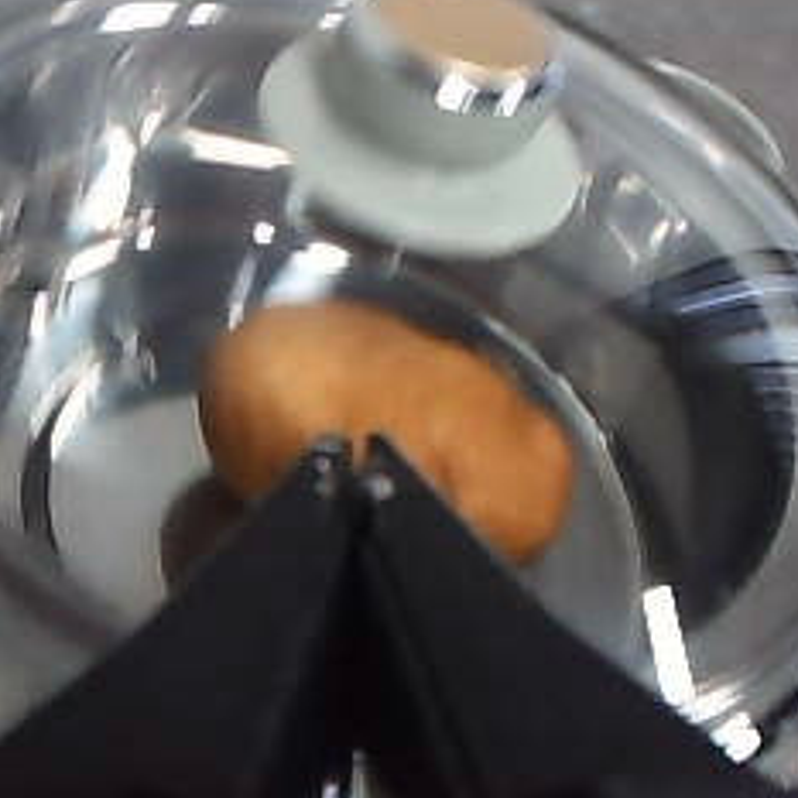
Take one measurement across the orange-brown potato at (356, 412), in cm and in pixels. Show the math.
Physical span ≈ 8.9 cm
Edges: (202, 377), (569, 462)
Span in pixels = √((569 - 202)² + (462 - 377)²) = 377 px
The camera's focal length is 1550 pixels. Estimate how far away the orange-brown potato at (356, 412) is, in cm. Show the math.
Depth = focal length · physical span / span in pixels = 1550 · 8.9 / 377 = 36.6 cm
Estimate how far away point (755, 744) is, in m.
0.302
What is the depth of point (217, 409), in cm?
36.8
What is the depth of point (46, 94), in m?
0.390
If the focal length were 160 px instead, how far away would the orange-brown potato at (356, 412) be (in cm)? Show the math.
Depth = focal length · physical span / span in pixels = 160 · 8.9 / 377 = 3.8 cm
